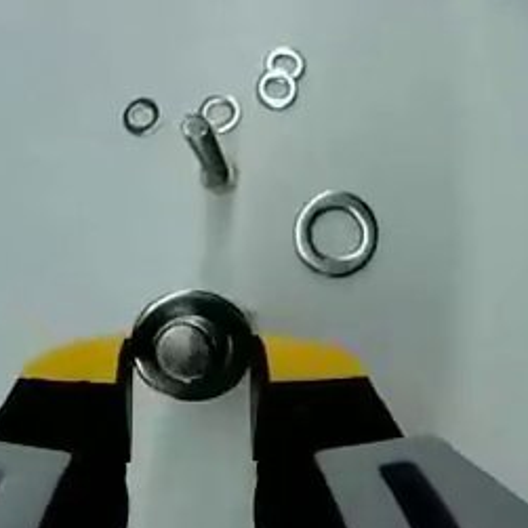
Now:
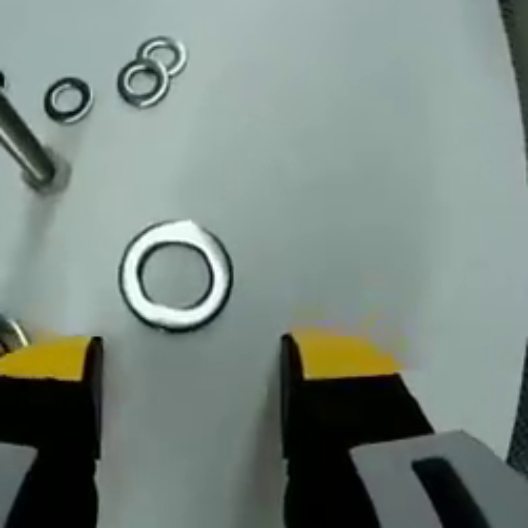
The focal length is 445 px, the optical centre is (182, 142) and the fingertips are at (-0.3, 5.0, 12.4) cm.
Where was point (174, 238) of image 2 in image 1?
[329, 204]
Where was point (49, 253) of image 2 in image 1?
[236, 235]
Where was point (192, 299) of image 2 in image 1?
[351, 248]
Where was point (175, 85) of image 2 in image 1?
[301, 86]
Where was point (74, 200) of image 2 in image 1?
[245, 192]
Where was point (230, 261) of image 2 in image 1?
[373, 215]
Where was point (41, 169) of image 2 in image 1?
[221, 173]
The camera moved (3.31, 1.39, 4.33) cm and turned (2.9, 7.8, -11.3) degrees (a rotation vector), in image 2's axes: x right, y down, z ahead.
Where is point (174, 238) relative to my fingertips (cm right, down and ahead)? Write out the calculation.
In image 1: (329, 204)
Lens distortion: too large to triangulate
Estimated depth ≈ 14.3 cm
Right of the camera = (x − centre x) × depth ÷ focal length = (174 − 182) × 14.3 ÷ 445 = -0.3 cm
Down from the camera = (y − centre y) × depth ÷ focal length = (238 − 142) × 14.3 ÷ 445 = 3.1 cm
Offset = (right, down, depth) − fingertips = (-0.3, 3.1, 14.3) − (-0.3, 5.0, 12.4) = (0.0, -1.9, 1.9) cm
If I closed now, would that point be between the fingertips? no
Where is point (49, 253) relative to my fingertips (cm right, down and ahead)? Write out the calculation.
In image 1: (236, 235)
Lens distortion: too large to triangulate
Estimated depth ≈ 14.1 cm
Right of the camera ≈ -4.5 cm
Down from the camera ≈ 3.7 cm
Offset = (right, down, depth) − fingertips = (-4.5, 3.7, 14.1) − (-0.3, 5.0, 12.4) = (-4.2, -1.3, 1.7) cm
If I closed now, would that point be between the fingertips? no
